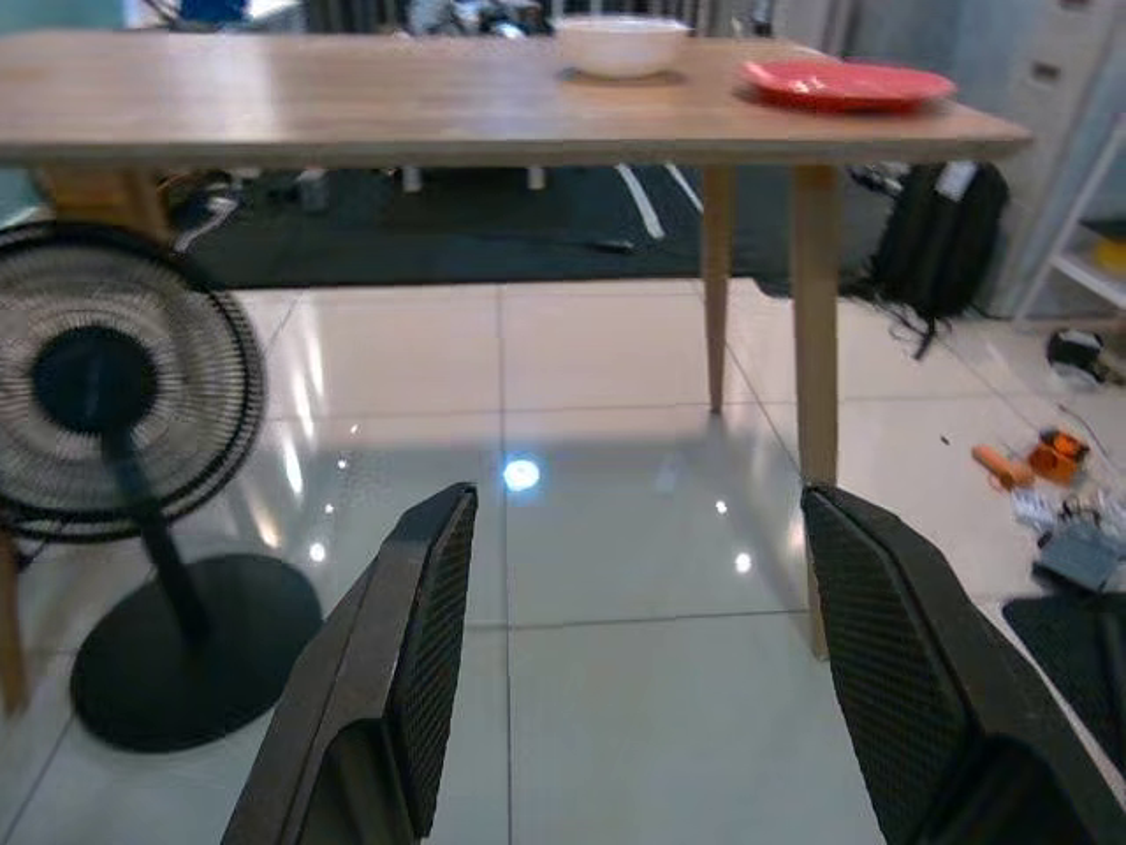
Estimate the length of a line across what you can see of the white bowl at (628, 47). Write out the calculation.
True span ≈ 13.0 cm
Opposite edges: (560, 47), (681, 47)
Span in pixels = 681 - 560 = 121 px
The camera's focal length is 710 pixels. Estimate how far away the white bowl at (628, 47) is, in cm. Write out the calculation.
Distance = focal length × true span / span in pixels = 710 × 13.0 / 121 = 76.3 cm
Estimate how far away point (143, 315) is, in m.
0.708
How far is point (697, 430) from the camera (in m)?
1.359
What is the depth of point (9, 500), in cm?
65.6
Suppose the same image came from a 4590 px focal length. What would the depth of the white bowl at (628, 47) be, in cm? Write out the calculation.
Distance = focal length × true span / span in pixels = 4590 × 13.0 / 121 = 493.1 cm
